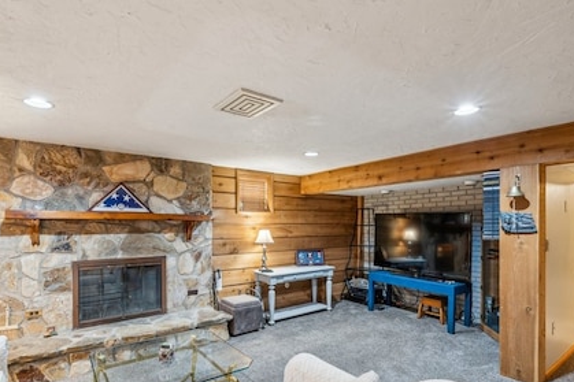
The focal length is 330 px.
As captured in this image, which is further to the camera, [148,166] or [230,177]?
[230,177]

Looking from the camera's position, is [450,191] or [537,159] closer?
[537,159]

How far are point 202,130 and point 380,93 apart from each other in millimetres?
1470

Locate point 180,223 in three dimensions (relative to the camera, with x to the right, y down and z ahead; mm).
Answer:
(-1313, 421, 4044)

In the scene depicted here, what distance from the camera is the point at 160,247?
3.87m

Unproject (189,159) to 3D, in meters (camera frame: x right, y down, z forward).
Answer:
(-1.18, -0.36, 4.09)

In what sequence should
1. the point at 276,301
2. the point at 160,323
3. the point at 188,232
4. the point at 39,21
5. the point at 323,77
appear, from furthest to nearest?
the point at 276,301 → the point at 188,232 → the point at 160,323 → the point at 323,77 → the point at 39,21

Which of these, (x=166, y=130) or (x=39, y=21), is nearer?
(x=39, y=21)

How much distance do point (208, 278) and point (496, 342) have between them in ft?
11.5

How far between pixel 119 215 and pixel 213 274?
1.40 meters

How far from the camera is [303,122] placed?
258cm

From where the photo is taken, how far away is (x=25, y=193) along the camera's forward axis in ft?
10.4

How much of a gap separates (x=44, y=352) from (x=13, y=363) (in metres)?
0.21

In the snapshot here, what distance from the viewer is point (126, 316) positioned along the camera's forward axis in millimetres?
3537

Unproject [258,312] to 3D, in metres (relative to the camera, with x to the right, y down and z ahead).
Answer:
(-0.37, 1.56, 4.07)

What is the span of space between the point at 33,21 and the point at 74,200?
2.52m

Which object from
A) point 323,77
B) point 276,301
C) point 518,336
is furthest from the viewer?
point 276,301

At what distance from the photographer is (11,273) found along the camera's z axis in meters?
3.03

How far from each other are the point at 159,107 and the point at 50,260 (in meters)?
2.17

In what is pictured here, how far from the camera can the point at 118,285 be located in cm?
356

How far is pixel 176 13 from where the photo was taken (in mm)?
1281

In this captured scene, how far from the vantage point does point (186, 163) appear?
416 centimetres

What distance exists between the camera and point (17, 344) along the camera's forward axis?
2.81 m
